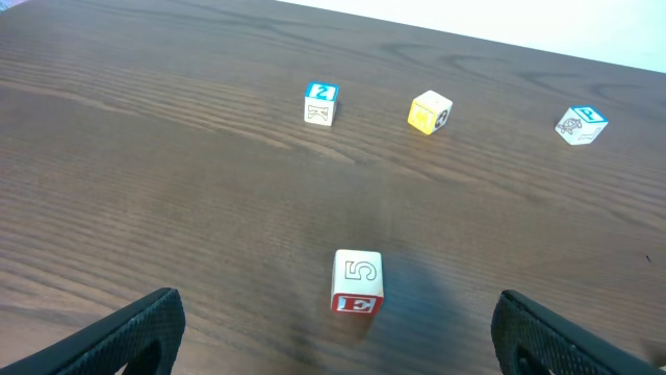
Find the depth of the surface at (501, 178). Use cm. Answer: 32.2cm
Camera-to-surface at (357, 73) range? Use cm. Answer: 42.6cm
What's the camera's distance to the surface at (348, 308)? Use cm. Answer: 21.5cm
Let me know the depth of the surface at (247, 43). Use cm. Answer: 45.4cm
